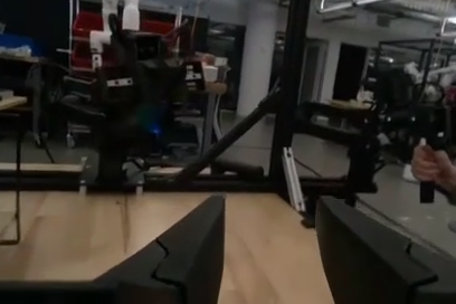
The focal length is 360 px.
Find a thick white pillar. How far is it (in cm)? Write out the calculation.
Pixel: (259, 38)
Edge pixels: (243, 55), (272, 59)
Size in the image = √((272 - 243)² + (59 - 55)²) = 29 px
True size ≈ 41.1 cm
Depth = focal length × true size / size in the image = 360 × 41.1 / 29 = 510.2 cm
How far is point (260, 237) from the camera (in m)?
0.59
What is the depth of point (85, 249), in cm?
47.9
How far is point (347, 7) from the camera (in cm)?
505.0
